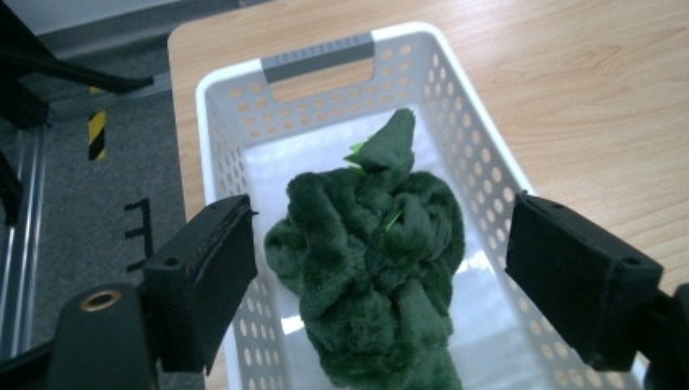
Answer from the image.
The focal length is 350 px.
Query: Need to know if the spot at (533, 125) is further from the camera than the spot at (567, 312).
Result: yes
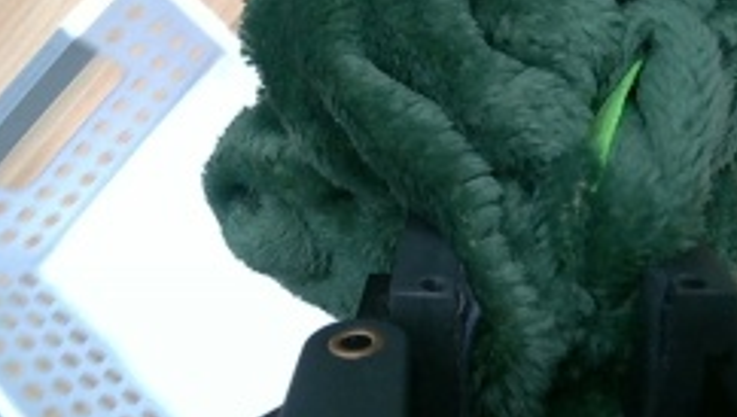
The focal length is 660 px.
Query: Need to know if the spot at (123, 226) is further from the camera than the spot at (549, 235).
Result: yes
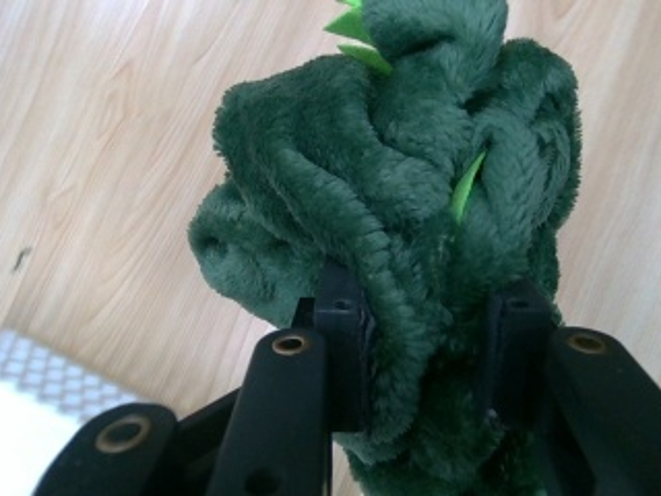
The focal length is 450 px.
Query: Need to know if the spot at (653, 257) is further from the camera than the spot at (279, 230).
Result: yes
